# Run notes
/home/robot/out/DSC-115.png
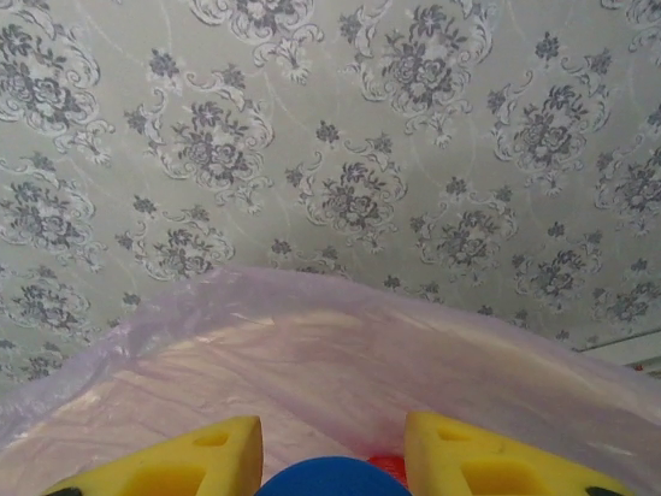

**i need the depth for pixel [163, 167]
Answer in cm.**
Depth: 25.9 centimeters.

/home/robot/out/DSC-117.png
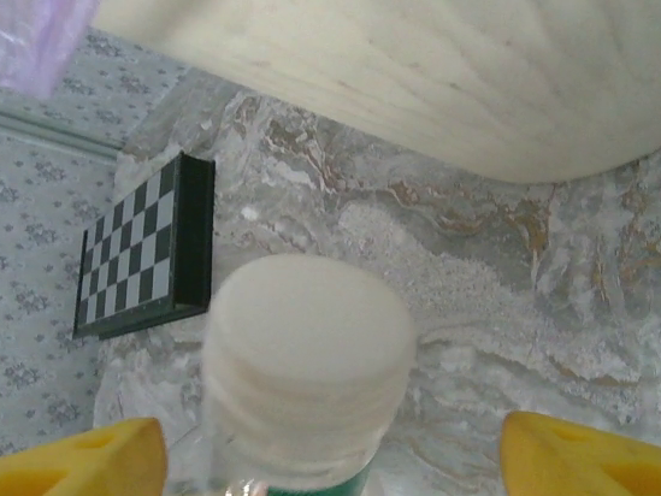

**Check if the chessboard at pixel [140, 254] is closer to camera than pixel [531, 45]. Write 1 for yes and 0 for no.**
0

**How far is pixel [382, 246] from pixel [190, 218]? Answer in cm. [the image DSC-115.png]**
It's about 12.3 centimeters.

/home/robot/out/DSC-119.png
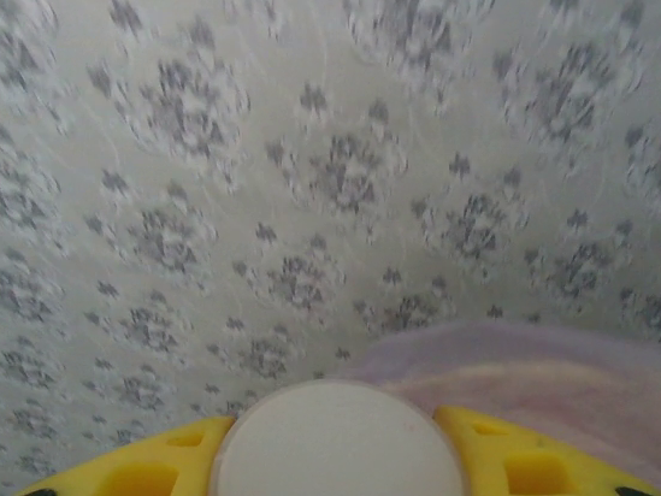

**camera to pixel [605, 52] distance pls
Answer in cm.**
About 21.6 centimeters.

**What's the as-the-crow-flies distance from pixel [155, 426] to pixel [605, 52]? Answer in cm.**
About 43.2 centimeters apart.

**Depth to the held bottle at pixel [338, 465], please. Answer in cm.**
6.7 centimeters, roughly.

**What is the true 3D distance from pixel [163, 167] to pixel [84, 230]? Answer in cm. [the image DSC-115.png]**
Straight line: 7.1 centimeters.

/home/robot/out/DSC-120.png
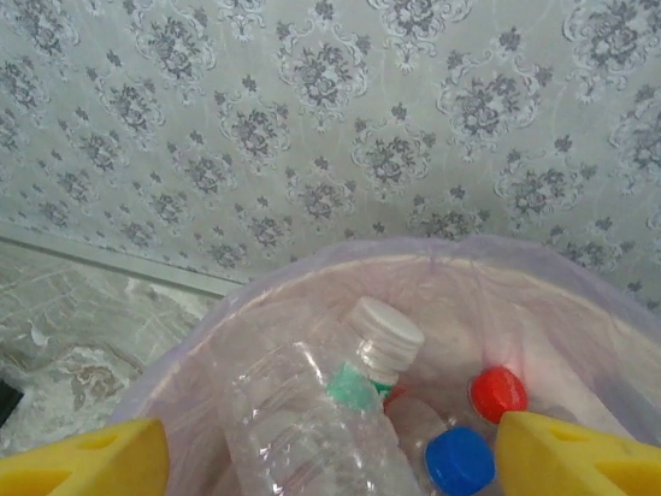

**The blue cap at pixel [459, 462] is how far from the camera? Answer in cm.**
Estimated at 22.9 centimeters.

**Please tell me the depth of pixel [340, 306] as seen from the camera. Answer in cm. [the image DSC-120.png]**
Close to 25.0 centimeters.

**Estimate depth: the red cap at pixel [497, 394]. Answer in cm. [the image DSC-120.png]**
About 27.2 centimeters.

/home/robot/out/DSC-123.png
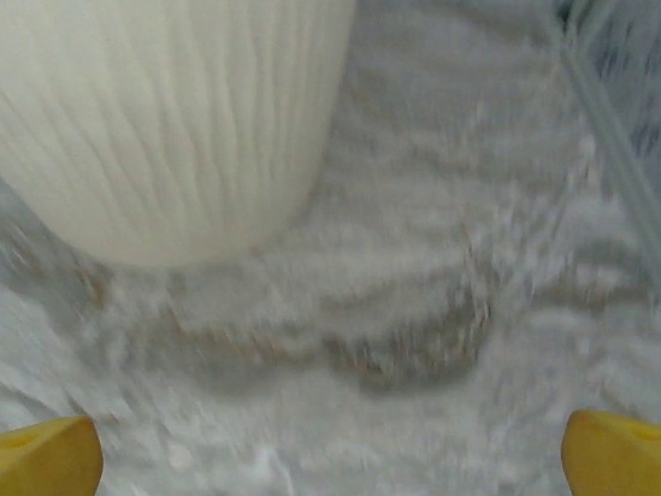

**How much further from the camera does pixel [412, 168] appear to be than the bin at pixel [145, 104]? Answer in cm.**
My estimate is 19.0 centimeters.

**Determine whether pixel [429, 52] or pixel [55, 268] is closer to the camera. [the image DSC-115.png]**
Pixel [429, 52] is closer.

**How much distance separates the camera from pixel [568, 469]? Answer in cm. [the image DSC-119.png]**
The camera is 6.6 centimeters from pixel [568, 469].

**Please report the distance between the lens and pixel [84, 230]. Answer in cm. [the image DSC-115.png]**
Depth: 28.4 centimeters.

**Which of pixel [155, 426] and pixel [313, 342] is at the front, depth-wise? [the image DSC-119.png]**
Pixel [313, 342], by the look of it.

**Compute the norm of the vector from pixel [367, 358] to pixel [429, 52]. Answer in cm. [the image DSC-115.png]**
Around 15.9 centimeters.

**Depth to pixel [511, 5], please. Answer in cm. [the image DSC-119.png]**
I'd say 20.2 centimeters.

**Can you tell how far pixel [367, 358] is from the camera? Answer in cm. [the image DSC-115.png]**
Roughly 13.8 centimeters from the viewpoint.

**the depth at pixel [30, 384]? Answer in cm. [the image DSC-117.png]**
Looks like 71.7 centimeters.

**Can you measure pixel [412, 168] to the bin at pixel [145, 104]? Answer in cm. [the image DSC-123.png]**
Around 23.5 centimeters.

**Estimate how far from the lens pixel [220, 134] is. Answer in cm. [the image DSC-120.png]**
I'd say 40.9 centimeters.

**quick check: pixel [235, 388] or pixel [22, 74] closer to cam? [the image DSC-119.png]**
It looks like pixel [22, 74] is nearer.

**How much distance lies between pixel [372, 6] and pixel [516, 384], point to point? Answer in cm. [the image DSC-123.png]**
39.7 centimeters or so.

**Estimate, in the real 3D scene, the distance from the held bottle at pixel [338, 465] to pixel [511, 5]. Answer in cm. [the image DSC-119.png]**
They're about 20.5 centimeters apart.

